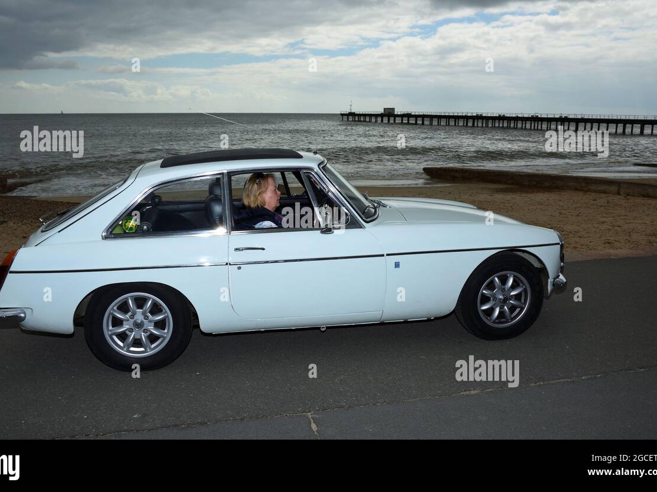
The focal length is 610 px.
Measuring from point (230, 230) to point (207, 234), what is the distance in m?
0.16

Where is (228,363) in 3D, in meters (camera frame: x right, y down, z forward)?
(-0.76, 0.89, 4.64)

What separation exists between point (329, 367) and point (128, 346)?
148cm

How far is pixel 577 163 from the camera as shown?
34.4 meters

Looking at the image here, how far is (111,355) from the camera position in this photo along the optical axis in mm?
4354

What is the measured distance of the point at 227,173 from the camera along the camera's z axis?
453 cm

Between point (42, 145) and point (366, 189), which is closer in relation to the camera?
point (366, 189)

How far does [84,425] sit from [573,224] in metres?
9.81

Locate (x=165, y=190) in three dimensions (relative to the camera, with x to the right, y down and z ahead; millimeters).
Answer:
(-5080, -1739, 19005)

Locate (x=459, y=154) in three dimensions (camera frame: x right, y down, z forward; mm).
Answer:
(9248, -6485, 43585)

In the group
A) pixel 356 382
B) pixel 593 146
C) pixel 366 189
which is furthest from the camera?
pixel 593 146

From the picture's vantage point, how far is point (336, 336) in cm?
526

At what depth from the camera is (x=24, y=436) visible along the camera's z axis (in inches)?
138

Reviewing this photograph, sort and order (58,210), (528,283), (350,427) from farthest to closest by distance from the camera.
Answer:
1. (58,210)
2. (528,283)
3. (350,427)

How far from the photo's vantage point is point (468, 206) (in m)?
5.87

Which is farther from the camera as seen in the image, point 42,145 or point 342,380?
point 42,145

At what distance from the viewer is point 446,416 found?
12.3 ft

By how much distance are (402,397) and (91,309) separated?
2242 millimetres

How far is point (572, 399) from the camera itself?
3.96 metres

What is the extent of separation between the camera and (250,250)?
4405 mm

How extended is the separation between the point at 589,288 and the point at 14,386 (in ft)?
18.2
